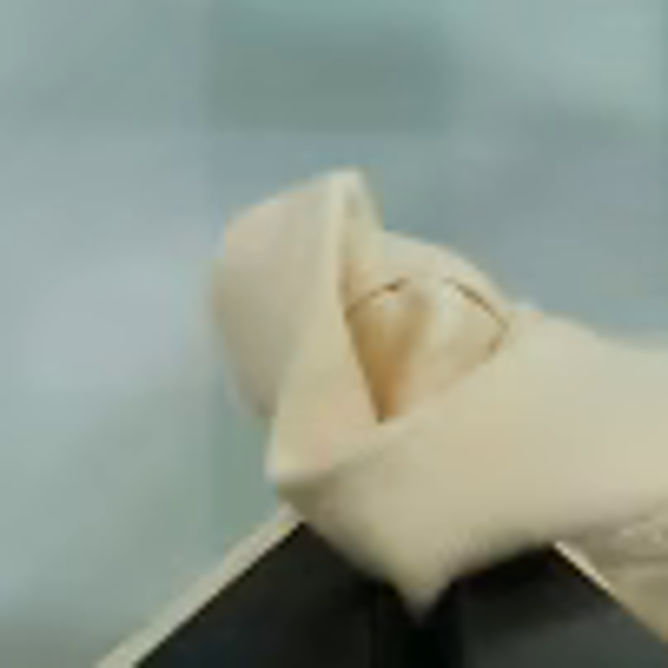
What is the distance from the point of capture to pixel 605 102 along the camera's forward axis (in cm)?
26.2

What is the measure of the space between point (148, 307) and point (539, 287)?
0.064 metres

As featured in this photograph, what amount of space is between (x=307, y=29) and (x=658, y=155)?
0.063 meters

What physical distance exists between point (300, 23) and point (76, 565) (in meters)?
0.089

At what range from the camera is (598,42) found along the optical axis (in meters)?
0.263

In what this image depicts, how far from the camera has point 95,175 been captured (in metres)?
0.239

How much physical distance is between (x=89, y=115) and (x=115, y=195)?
1.2 cm

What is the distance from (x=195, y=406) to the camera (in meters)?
0.242

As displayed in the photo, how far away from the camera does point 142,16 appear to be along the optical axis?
24.2cm

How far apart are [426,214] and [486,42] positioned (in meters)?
0.030

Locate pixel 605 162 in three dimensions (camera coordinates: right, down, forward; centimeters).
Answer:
(4.5, -2.9, 26.2)

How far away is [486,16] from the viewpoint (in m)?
0.257

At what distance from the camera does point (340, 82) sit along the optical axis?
0.820 feet

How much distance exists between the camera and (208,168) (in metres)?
0.244

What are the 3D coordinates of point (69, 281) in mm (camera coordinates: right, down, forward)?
(-39, -8, 237)

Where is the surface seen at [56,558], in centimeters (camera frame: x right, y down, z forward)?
(-4.0, 3.3, 23.6)

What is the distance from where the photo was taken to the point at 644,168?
26.4 centimetres

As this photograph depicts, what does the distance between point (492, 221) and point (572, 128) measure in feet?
0.070
